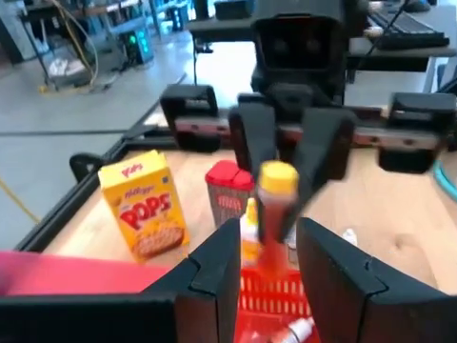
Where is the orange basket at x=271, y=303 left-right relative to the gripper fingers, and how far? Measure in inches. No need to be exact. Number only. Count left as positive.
-1

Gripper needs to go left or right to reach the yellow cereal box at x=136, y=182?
left

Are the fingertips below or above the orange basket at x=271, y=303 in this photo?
above

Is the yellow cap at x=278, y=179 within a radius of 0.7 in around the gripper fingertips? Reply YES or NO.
NO

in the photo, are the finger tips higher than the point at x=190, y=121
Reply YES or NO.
NO

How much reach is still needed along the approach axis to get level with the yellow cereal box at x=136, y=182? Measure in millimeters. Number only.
204

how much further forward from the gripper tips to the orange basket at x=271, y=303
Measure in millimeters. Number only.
141

